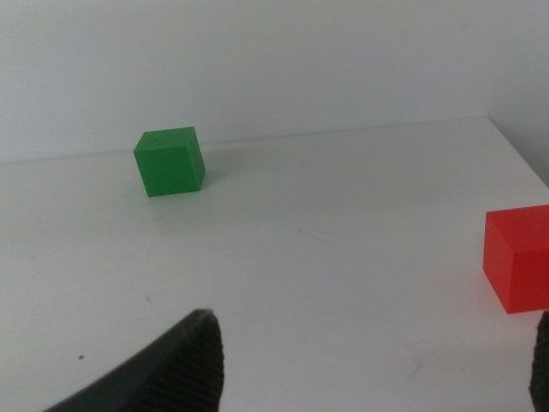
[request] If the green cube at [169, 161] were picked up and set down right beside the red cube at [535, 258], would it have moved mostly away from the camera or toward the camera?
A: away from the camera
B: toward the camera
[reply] B: toward the camera
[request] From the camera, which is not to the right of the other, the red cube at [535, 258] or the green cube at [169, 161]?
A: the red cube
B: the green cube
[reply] B: the green cube
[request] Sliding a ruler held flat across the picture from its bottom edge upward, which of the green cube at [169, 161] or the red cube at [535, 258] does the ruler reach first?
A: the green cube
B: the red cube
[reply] B: the red cube
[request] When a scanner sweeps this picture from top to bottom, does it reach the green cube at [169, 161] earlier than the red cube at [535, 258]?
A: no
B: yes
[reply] B: yes
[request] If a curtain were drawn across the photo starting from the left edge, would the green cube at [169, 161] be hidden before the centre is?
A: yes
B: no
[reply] A: yes
